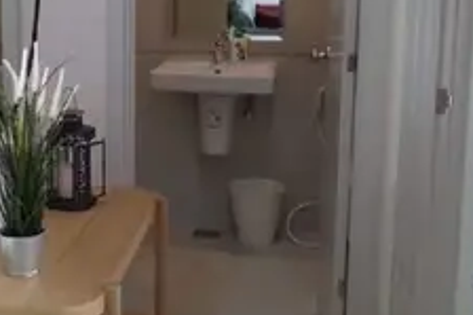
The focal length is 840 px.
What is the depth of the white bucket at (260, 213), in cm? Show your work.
Edges: (256, 177), (256, 250)
Actual size ≈ 35.4 cm
Apparent size = 250 - 177 = 73 px
Depth = focal length × actual size / apparent size = 840 × 35.4 / 73 = 407.3 cm
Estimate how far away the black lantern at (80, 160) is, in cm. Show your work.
Edges: (79, 110), (72, 211)
Actual size ≈ 28.3 cm
Apparent size = √((79 - 72)² + (211 - 110)²) = 101 px
Depth = focal length × actual size / apparent size = 840 × 28.3 / 101 = 235.4 cm
